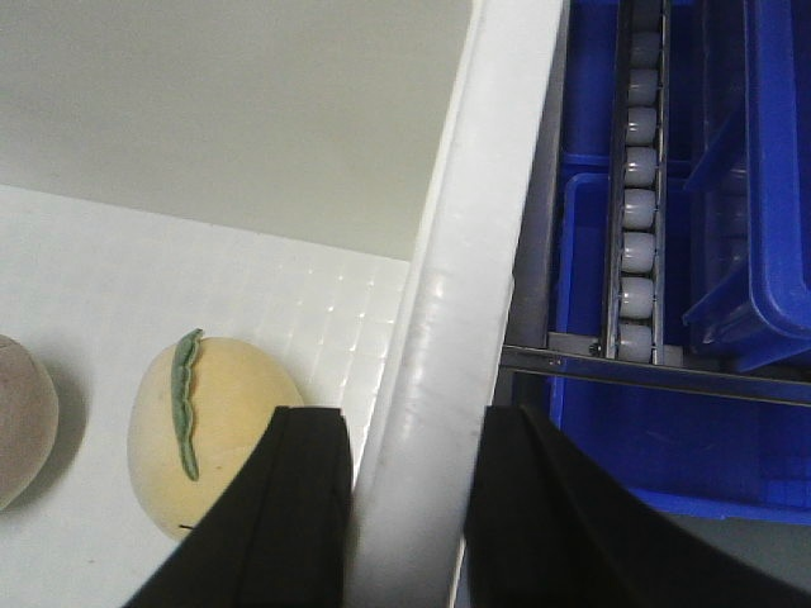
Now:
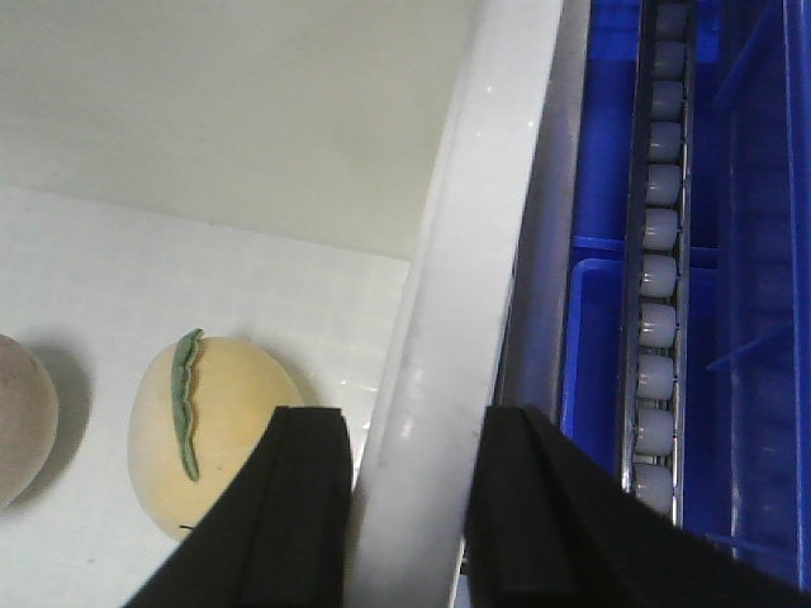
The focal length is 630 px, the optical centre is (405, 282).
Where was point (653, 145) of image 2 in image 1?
[633, 83]
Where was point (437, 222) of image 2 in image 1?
moved
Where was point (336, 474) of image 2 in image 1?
on the gripper
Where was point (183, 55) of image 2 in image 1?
out of view
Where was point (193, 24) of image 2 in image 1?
out of view
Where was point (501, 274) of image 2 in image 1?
moved
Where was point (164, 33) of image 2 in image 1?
out of view
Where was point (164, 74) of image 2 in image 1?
out of view
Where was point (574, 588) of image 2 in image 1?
on the gripper
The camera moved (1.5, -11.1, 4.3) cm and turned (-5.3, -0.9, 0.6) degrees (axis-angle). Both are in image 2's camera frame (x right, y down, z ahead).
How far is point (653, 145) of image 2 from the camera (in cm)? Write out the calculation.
In image 1: (633, 83)
Lens distortion: small
Corrected for the turn = (633, 83) rotated by (5.3, 0.9, -0.6) degrees = (650, 13)
Shift in y = 13 - 145 = -132 px
Pixels from centre = 13 - 282 = -269 px
Depth = (focal length · move down - pixels from centre · move ahead) / shift = (630 · (-11.1) - (-269) · 4.3) / (-132) = (-6993 - (-1156.7)) / (-132) = -5836.3 / (-132) = 44.2 cm
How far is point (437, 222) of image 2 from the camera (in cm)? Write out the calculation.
In image 1: it moved, so can't triangulate
Depth by eye ≈ 11.0 cm
